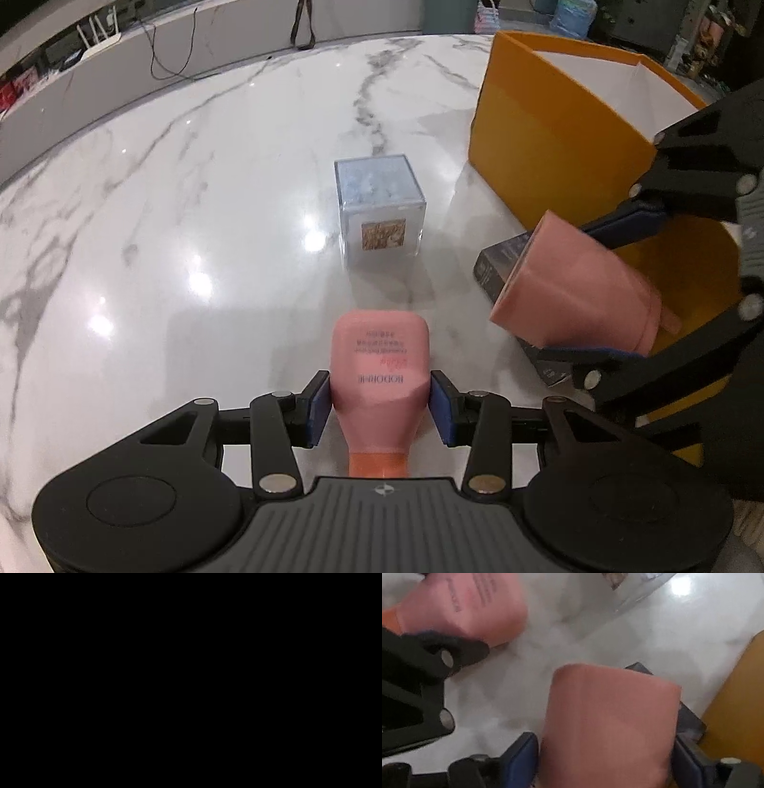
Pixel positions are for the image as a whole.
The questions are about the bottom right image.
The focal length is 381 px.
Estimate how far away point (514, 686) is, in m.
0.206
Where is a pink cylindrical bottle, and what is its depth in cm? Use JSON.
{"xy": [607, 742], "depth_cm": 12.1}
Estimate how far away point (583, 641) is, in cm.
22.5
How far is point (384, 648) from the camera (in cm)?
10.0
